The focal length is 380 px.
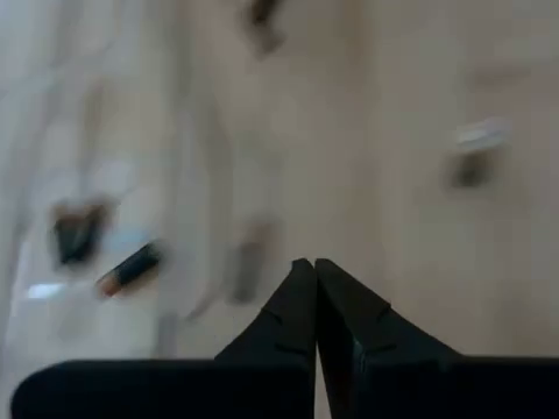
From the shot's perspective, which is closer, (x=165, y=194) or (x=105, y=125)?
(x=165, y=194)

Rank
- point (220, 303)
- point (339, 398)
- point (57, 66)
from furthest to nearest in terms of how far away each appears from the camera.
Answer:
point (57, 66), point (220, 303), point (339, 398)

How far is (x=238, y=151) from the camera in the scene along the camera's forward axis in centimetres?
23.7

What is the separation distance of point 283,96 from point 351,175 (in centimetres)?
6.9

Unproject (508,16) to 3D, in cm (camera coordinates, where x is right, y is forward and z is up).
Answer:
(11.7, 19.3, 9.8)

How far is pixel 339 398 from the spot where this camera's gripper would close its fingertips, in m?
0.038

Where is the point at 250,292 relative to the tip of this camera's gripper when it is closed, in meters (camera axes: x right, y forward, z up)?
(-0.024, 0.104, -0.027)

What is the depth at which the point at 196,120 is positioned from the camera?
0.256m

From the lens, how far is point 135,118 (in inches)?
10.94

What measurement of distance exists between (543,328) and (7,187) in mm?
387

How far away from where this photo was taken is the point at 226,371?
35mm

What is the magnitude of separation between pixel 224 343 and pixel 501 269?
14.7 centimetres

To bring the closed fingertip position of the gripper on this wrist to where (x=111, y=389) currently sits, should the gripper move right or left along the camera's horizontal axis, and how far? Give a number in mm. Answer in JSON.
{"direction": "left", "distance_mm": 24}

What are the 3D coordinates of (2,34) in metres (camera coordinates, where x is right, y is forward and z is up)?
(-0.280, 0.374, 0.178)

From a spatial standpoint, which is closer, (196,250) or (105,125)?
(196,250)

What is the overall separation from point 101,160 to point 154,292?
114mm

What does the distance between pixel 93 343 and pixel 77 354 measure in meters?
0.016

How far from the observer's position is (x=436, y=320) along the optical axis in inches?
6.91

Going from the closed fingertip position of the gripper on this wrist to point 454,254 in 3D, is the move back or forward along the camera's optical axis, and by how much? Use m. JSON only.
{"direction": "forward", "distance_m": 0.069}

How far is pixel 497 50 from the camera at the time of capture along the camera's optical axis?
0.192m

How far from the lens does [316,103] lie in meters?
0.224

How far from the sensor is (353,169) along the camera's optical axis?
20.7cm

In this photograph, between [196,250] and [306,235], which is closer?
[306,235]

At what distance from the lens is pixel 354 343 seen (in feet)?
0.210

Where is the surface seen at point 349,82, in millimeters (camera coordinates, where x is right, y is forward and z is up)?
(41, 219, 74)

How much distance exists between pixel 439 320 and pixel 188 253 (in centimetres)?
14.7

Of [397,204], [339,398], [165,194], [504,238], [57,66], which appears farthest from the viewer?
[57,66]
